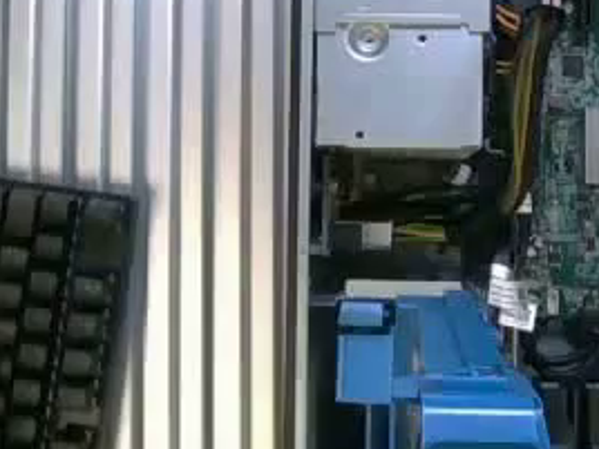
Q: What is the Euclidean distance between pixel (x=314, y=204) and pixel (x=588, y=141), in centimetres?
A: Somewhere around 17.7 centimetres.
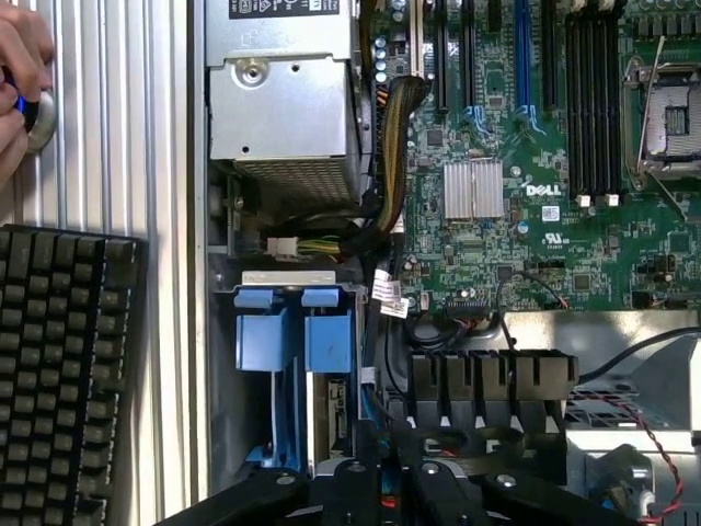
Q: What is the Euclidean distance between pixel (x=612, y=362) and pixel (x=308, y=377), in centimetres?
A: Somewhere around 22.2 centimetres.
